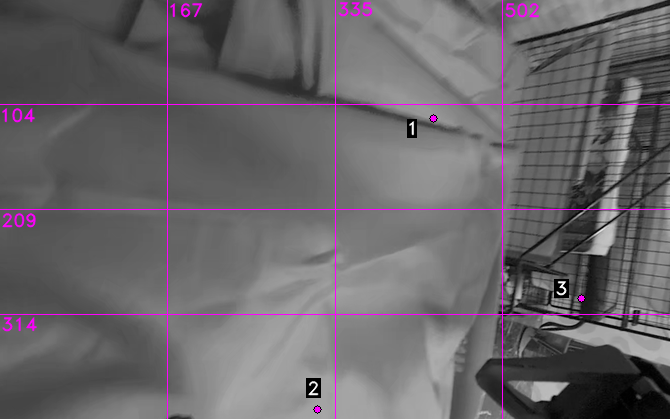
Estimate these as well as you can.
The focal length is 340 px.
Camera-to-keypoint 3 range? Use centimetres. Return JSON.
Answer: {"answer_cm": 48.2}
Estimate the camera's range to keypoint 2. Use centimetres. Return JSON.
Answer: {"answer_cm": 16.4}
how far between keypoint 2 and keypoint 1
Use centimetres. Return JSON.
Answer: {"answer_cm": 15.5}
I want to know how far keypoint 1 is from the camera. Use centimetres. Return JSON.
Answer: {"answer_cm": 18.9}
